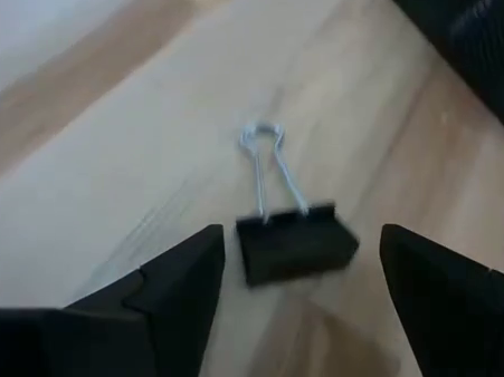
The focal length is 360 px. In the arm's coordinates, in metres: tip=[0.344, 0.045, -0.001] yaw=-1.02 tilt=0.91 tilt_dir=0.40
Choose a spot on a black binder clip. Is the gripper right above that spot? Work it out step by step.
Black binder clip: at (292, 243)
Spot straight below the gripper: (304, 243)
Offset right in the image ≈ -0.004 m
Offset up in the image ≈ 0.000 m
Image right, in the arm's axes = (cos(yaw), sin(yaw)) = (cos(-1.02), sin(-1.02)) = (0.523, -0.852)
Image up, in the arm's axes = (-sin(yaw), cos(yaw)) = (0.852, 0.523)
Move = offset right × image right + offset up × image up = -0.004 × (0.523, -0.852) + 0.000 × (0.852, 0.523) = (-0.002, 0.003) m
Target = tip + move = (0.344, 0.045) + (-0.002, 0.003) = (0.342, 0.048) m
Length of the move = √((-0.002)² + 0.003²) = 0.004 m
Lined up (within 0.02 m)? 0.004 < 0.02, so yes
